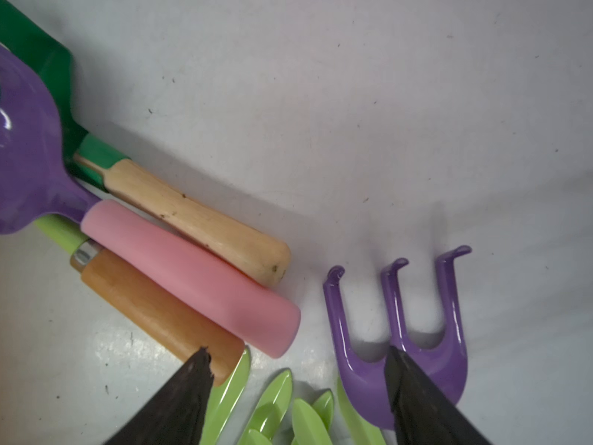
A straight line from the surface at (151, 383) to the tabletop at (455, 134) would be 0.206 m long.
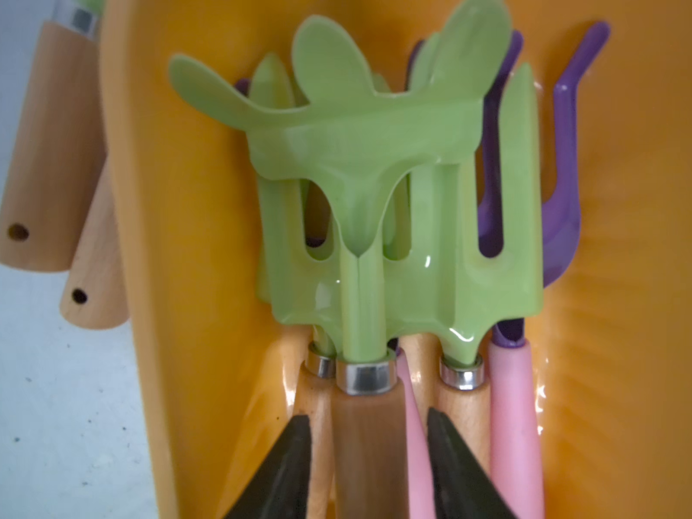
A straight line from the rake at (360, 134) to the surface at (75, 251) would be 0.107 m long.
